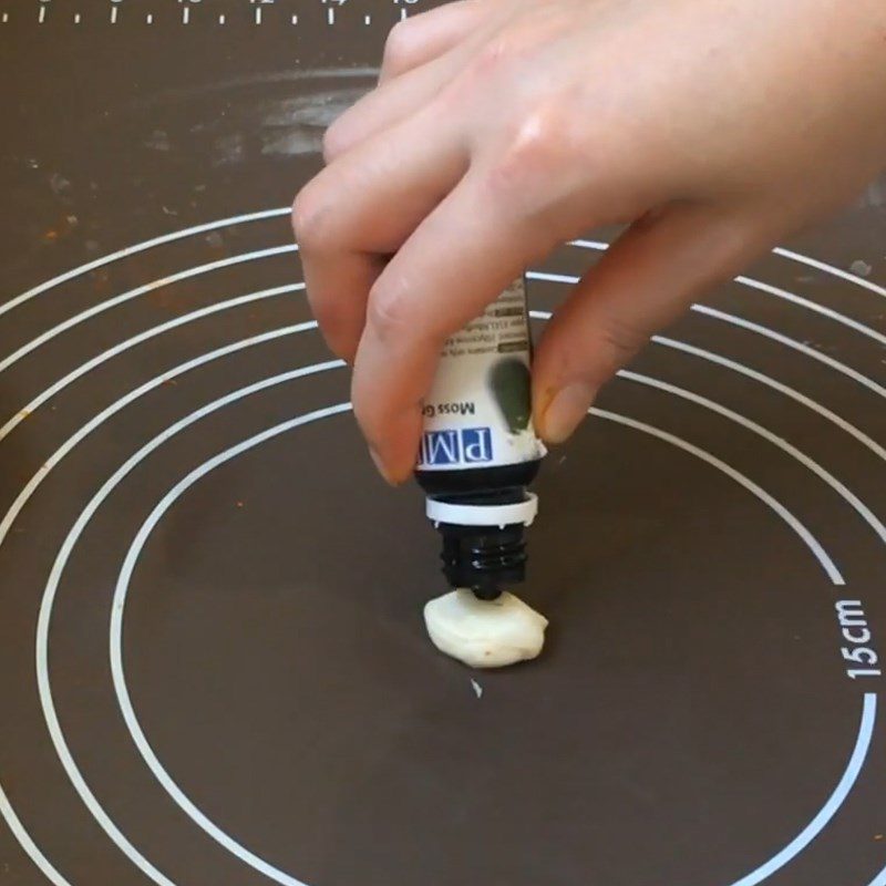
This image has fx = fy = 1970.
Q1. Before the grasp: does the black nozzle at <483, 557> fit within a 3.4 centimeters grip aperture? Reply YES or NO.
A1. YES

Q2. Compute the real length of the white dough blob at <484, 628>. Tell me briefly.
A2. The span of the white dough blob at <484, 628> along its longest direction is 2.4 centimeters.

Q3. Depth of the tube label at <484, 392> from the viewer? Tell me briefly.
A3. The depth of the tube label at <484, 392> is 36.6 centimeters.

